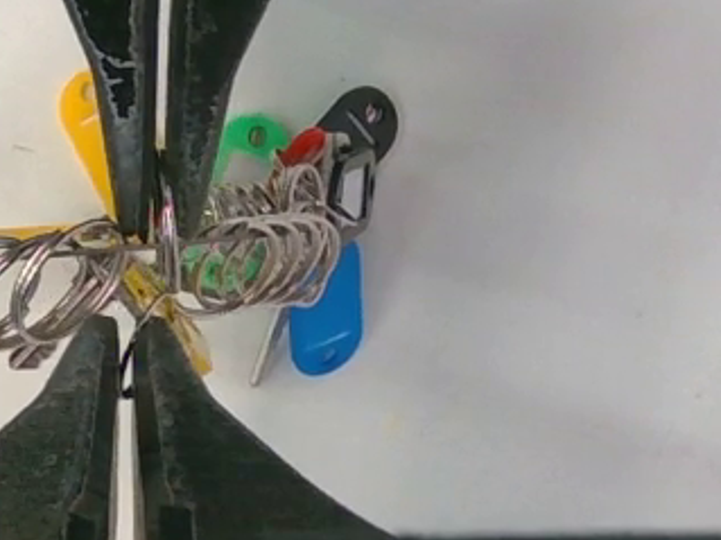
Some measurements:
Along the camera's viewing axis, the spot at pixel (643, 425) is 32 cm out.
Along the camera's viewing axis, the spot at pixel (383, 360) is 29 cm out.
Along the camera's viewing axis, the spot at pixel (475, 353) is 30 cm out.
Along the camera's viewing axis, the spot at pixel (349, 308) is 27 cm out.
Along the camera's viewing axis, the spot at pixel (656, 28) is 31 cm out.
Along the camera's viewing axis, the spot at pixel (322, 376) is 28 cm out.
